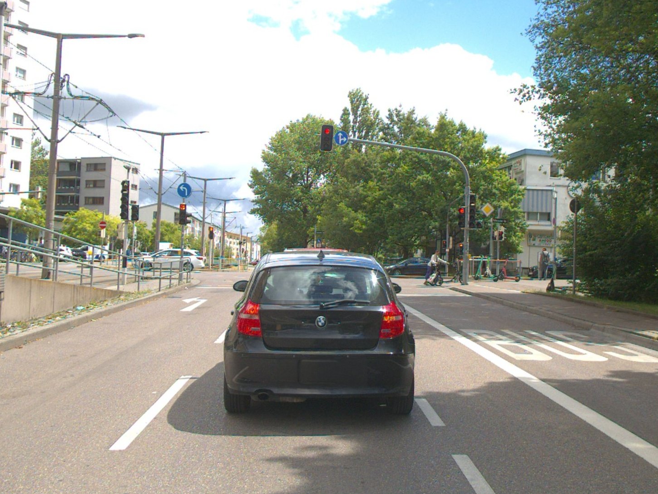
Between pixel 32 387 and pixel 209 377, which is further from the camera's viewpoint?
pixel 209 377

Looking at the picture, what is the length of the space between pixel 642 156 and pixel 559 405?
1000 centimetres

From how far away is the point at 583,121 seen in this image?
611 inches

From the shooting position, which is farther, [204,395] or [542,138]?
[542,138]

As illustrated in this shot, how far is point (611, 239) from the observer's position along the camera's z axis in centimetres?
2189

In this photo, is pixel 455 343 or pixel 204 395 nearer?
pixel 204 395

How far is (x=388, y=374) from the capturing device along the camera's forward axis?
5.98 meters

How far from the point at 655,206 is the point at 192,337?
1932cm

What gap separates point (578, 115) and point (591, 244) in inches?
265

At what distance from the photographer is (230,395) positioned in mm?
7437

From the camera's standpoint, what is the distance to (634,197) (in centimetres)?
2113

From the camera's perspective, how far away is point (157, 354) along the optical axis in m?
10.1

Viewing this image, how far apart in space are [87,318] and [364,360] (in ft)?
30.2

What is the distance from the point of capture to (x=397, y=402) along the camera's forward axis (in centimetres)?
651

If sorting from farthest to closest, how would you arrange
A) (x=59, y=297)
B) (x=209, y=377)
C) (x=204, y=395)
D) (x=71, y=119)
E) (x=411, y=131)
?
1. (x=411, y=131)
2. (x=71, y=119)
3. (x=59, y=297)
4. (x=209, y=377)
5. (x=204, y=395)

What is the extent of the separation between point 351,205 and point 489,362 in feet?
205

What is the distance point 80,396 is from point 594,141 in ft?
39.6

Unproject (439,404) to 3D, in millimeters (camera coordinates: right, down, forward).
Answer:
(1078, 1456, 7127)

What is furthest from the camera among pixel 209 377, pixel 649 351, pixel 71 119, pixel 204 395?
pixel 71 119

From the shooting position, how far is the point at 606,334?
13.6m

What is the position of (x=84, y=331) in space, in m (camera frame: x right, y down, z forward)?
(-4.16, 1.37, 12.54)

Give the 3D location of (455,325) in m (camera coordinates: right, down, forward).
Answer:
(2.53, 1.50, 14.65)

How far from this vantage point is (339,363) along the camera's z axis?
600 cm
